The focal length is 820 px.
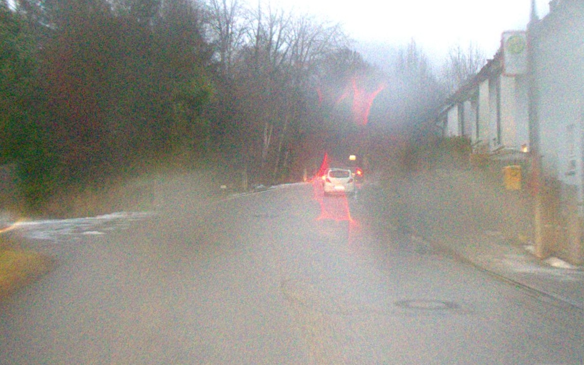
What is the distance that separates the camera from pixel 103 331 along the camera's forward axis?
299 inches

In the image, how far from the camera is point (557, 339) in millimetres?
7694

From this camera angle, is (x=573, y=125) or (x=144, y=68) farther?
(x=144, y=68)

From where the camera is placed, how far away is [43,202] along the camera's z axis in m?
25.9

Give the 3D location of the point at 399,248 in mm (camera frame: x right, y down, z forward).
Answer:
(2142, 1254, 16555)

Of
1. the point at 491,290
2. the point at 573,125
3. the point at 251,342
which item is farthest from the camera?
the point at 573,125

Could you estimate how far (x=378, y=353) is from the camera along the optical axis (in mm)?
6995

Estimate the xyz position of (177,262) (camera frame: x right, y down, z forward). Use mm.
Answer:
(-1851, 1220, 13237)

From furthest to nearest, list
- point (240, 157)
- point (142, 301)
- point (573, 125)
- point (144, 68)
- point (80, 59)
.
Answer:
point (240, 157) > point (80, 59) > point (144, 68) > point (573, 125) > point (142, 301)

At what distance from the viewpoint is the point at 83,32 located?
29286 mm

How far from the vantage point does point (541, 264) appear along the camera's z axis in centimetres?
1390

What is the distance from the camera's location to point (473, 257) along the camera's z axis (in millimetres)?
14507

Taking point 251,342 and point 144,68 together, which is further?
point 144,68

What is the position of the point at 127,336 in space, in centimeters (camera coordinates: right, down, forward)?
(-150, 134, 754)

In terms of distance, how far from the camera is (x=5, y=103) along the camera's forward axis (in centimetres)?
2439

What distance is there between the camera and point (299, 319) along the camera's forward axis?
8322 mm

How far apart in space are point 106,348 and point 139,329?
0.90 metres

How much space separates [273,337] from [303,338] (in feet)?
0.93

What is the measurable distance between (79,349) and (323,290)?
14.7 ft

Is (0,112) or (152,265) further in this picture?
(0,112)

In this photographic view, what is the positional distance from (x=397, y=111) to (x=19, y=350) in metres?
51.5

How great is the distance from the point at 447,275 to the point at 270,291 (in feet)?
10.5

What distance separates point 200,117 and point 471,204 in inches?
1005
